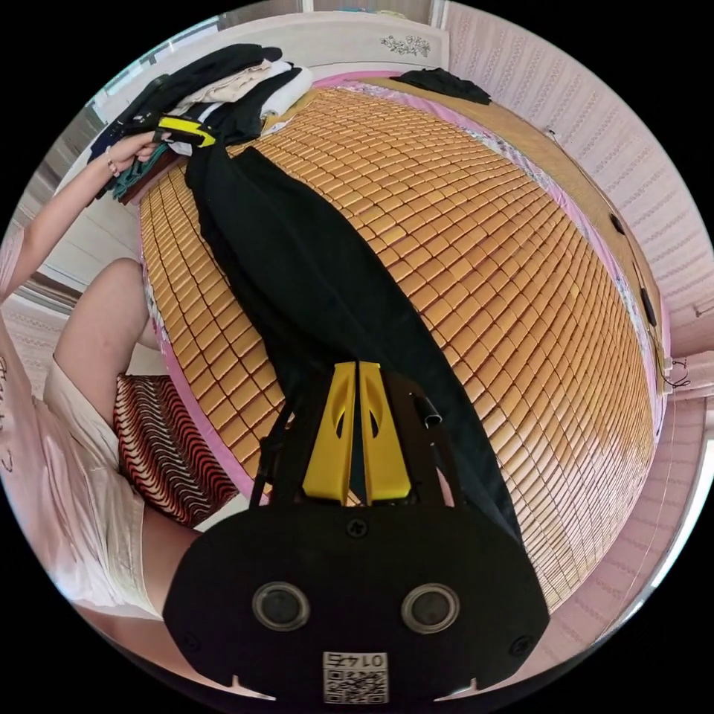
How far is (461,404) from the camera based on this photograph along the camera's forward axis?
8.83 inches

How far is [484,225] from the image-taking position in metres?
0.28

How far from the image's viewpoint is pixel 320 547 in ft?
0.13

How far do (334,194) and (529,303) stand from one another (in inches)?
14.06

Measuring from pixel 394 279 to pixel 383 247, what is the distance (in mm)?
54

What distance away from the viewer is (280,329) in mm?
224

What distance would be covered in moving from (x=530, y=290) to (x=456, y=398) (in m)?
0.23

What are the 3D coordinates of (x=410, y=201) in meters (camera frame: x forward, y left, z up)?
(0.279, -0.086, 0.266)

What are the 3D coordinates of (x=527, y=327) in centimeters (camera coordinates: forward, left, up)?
(24.7, -25.1, 5.3)

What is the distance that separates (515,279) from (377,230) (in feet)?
0.75

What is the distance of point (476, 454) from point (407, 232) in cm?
31.7

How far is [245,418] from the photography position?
227 mm

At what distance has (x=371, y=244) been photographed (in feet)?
0.87

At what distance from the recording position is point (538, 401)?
9.06 inches

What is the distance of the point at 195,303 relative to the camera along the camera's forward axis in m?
0.25

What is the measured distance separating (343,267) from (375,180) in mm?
215

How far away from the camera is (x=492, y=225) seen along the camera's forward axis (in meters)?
0.28

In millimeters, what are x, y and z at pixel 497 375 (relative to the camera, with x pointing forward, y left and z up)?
(235, -181, -16)
